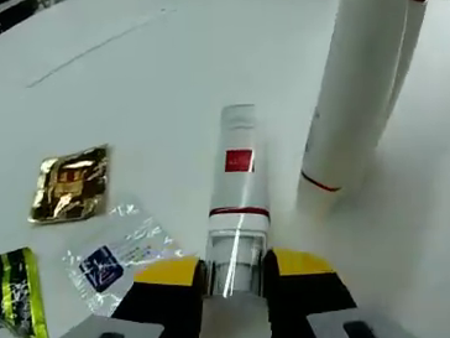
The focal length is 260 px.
[request] With focus locked on the gold foil sachet at (73, 181), does the tall white tube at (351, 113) sit in front of the focus or behind the focus?
[reply] in front of the focus
[request] After mirroring the image left-to-right, which would appear higher, the small white bottle at (239, 225) or the tall white tube?
[reply] the tall white tube
[request] If the small white bottle at (239, 225) tows the tall white tube behind it, which way is the pair heading in the image, left or right?
[reply] left
[request] If you tore the picture into two strips with a vertical tear separating the tall white tube from the gold foil sachet at (73, 181), which strip would the gold foil sachet at (73, 181) be on, the right or left strip?
[reply] left
[request] If a depth map placed the tall white tube at the distance where the gold foil sachet at (73, 181) really is, would the mapped distance for the tall white tube be too low or too high?
[reply] too high
